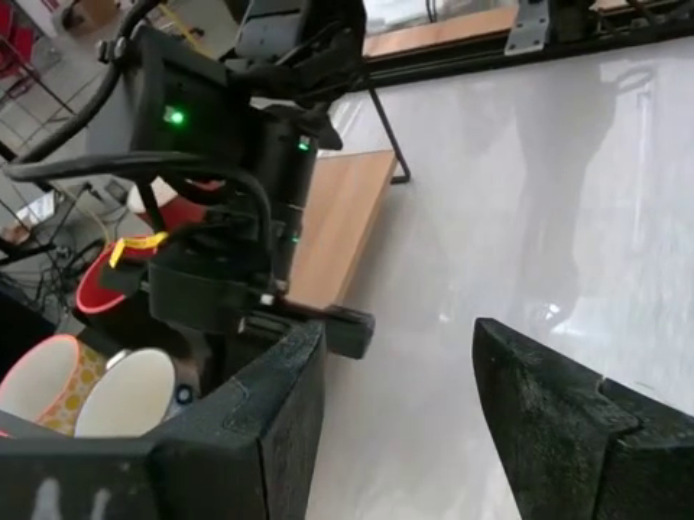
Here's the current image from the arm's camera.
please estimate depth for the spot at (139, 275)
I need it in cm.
30.3 cm
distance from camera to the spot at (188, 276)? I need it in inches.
9.5 in
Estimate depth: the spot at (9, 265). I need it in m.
2.661 m
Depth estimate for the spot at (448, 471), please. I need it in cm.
34.6 cm
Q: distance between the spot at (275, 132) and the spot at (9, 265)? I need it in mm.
3026 mm
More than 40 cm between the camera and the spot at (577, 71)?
Yes
